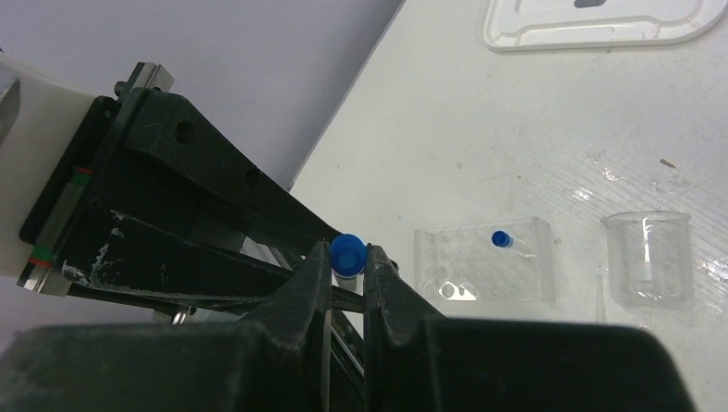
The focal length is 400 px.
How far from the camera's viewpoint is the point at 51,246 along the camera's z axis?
113 mm

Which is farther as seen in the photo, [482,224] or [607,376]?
[482,224]

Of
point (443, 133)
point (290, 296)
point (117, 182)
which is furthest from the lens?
point (443, 133)

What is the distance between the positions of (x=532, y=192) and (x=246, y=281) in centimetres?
34.3

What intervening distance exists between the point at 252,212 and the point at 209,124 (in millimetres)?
35

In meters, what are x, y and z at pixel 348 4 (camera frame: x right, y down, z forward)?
(-0.022, -0.298, 0.585)

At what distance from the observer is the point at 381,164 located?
0.543 meters

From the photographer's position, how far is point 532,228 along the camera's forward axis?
40.4 centimetres

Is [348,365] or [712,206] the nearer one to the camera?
[712,206]

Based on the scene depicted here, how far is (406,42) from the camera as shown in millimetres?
554

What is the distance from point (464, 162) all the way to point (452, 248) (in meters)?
0.100

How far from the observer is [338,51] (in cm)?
61.8

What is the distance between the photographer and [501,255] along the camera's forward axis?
0.418 metres

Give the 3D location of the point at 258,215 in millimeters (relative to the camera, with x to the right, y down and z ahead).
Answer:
(-40, 4, 152)

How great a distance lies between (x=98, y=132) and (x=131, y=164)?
0.015m

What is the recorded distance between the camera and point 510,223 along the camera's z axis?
16.44 inches

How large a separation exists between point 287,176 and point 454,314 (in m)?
0.385

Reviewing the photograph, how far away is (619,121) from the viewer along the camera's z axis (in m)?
0.372

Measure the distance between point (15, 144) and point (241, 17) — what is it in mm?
461

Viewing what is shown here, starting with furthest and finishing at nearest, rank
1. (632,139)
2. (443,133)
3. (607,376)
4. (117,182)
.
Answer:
1. (443,133)
2. (632,139)
3. (117,182)
4. (607,376)

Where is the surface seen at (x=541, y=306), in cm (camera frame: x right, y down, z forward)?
(17.0, 9.6, 38.5)

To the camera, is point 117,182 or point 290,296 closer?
point 290,296

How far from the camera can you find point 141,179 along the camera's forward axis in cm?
12.9
